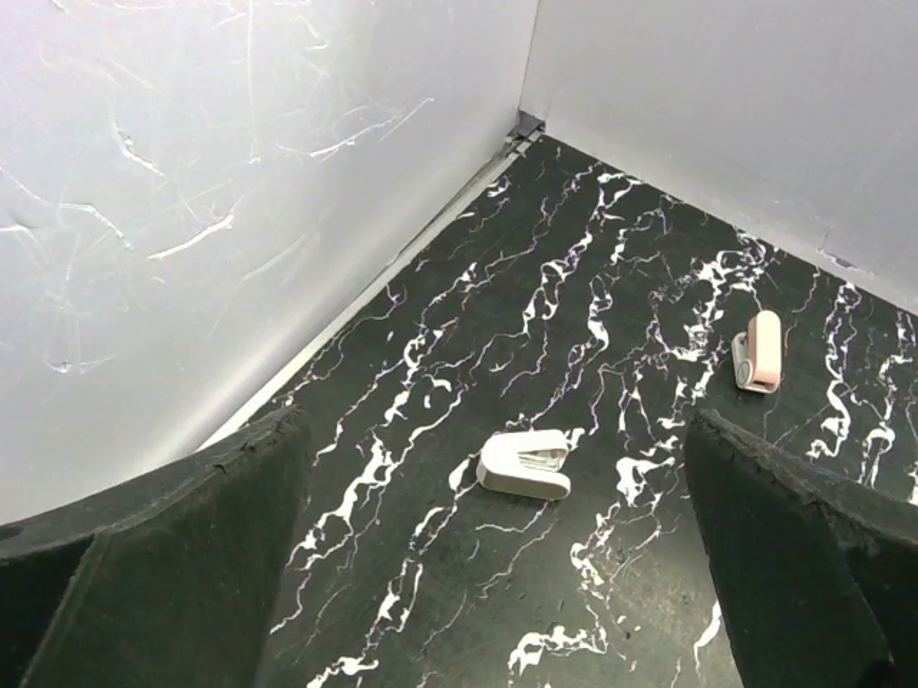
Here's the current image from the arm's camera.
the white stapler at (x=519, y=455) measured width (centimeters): 4.4
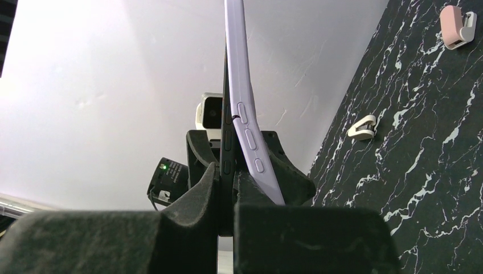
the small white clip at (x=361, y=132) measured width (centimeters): 4.9
